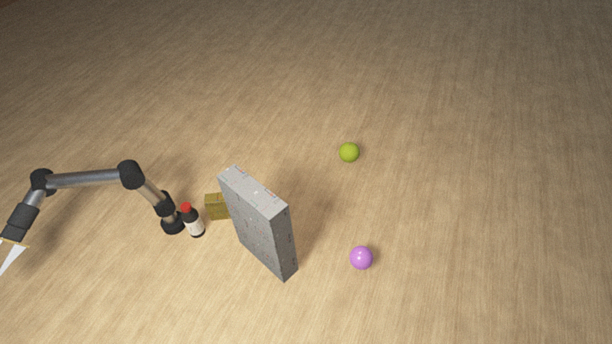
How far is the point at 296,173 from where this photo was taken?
129.3 cm

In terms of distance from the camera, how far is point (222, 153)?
138.8 centimetres

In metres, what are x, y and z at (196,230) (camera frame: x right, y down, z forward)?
(-0.330, 0.176, 1.103)

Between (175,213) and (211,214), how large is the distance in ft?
0.35

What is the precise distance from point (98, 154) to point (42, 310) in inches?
24.59

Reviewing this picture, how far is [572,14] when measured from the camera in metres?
1.96

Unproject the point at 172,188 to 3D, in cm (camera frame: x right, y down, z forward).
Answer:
(-46.6, 5.8, 127.9)

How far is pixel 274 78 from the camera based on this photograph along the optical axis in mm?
1721

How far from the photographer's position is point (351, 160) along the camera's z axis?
50.28 inches

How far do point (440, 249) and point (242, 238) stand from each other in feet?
1.86

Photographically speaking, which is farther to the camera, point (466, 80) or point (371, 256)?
point (466, 80)

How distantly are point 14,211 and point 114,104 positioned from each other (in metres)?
0.82

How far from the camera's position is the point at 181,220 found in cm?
113.6

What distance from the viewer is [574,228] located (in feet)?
3.51

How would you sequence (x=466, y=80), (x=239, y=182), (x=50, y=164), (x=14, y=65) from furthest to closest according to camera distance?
(x=14, y=65) > (x=466, y=80) > (x=50, y=164) > (x=239, y=182)

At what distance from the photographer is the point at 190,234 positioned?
112.9 centimetres

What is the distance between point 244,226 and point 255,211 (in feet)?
0.52

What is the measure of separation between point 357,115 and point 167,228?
839mm

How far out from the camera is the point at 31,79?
6.079ft

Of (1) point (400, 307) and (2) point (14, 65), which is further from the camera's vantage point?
(2) point (14, 65)

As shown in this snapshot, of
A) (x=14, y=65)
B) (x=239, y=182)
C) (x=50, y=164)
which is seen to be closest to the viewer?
(x=239, y=182)

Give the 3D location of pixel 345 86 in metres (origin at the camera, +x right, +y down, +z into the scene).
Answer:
(0.179, -0.383, 1.638)
